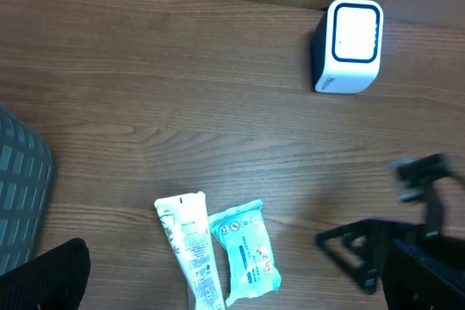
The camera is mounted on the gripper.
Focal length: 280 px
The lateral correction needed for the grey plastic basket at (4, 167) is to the left.
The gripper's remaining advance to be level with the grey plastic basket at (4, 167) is 16.3 centimeters.
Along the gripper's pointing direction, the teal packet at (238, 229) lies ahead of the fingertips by 23.3 centimeters.
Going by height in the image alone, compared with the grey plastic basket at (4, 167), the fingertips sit lower.
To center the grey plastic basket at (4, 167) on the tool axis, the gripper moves 21.8 centimeters to the left and 5.5 centimeters down.
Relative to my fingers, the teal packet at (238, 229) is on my right.
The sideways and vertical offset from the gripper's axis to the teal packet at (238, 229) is 1.0 centimeters to the right and 19.0 centimeters down.
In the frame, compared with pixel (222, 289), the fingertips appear higher.
